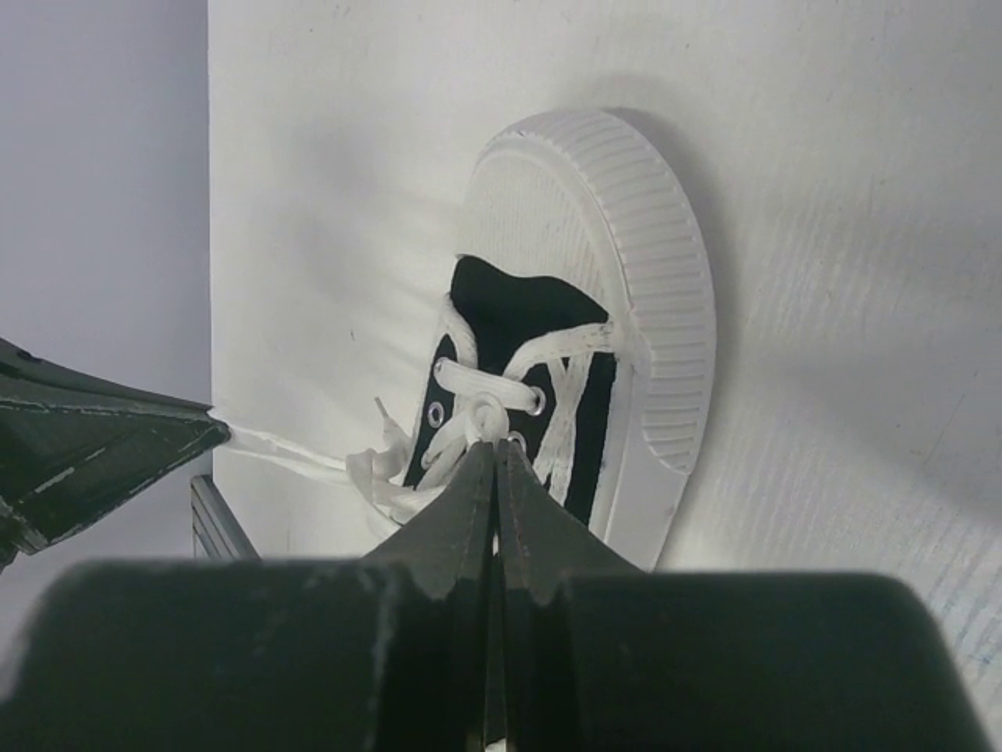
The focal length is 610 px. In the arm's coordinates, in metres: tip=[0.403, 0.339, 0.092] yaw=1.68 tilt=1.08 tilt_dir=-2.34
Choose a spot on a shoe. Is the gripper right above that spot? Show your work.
Shoe: pixel (575, 340)
Spot straight below the gripper: (584, 437)
Gap right in the picture ≈ -0.003 m
Gap up in the picture ≈ 0.027 m
Picture right, in the arm's axes = (cos(yaw), sin(yaw)) = (cos(1.68), sin(1.68)) = (-0.109, 0.994)
Picture up, in the arm's axes = (-sin(yaw), cos(yaw)) = (-0.994, -0.109)
Move = gap right · picture right + gap up · picture up = -0.003 · (-0.109, 0.994) + 0.027 · (-0.994, -0.109) = (-0.027, -0.006) m
Target = tip + move = (0.403, 0.339) + (-0.027, -0.006) = (0.376, 0.333) m
Length of the move = √((-0.027)² + (-0.006)²) = 0.028 m
Lined up (within 0.02 m)? 0.028 ≥ 0.02, so no
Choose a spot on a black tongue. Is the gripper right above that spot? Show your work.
Black tongue: pixel (506, 309)
Spot straight below the gripper: (584, 437)
Gap right in the picture ≈ -0.032 m
Gap up in the picture ≈ 0.035 m
Picture right, in the arm's axes = (cos(yaw), sin(yaw)) = (cos(1.68), sin(1.68)) = (-0.109, 0.994)
Picture up, in the arm's axes = (-sin(yaw), cos(yaw)) = (-0.994, -0.109)
Move = gap right · picture right + gap up · picture up = -0.032 · (-0.109, 0.994) + 0.035 · (-0.994, -0.109) = (-0.031, -0.036) m
Target = tip + move = (0.403, 0.339) + (-0.031, -0.036) = (0.372, 0.303) m
Length of the move = √((-0.031)² + (-0.036)²) = 0.048 m
Lined up (within 0.02 m)? 0.048 ≥ 0.02, so no
